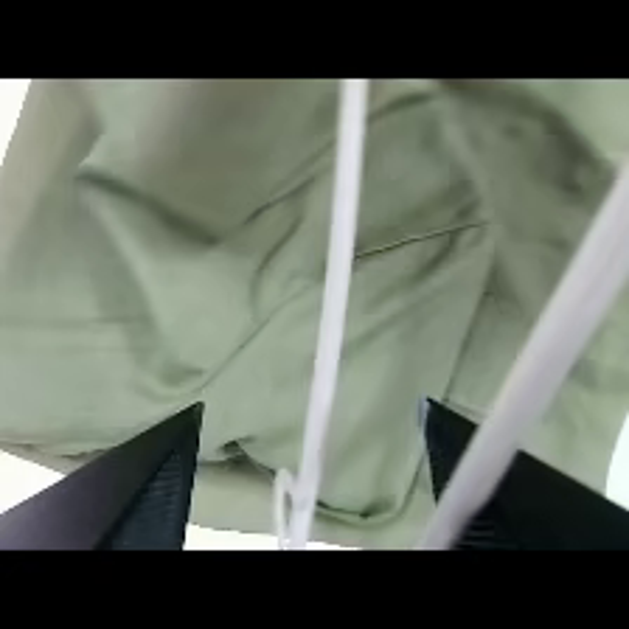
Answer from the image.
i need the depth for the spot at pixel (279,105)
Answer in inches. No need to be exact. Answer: ~11 inches
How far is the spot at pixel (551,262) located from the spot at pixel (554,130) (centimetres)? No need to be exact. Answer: ~7 centimetres
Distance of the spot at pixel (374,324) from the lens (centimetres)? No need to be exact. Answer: ~29 centimetres
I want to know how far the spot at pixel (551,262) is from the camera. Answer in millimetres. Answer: ~316 millimetres
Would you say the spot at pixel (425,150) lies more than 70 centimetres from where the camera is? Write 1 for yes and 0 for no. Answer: 0
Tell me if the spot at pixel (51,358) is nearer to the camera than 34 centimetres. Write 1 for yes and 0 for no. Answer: 1
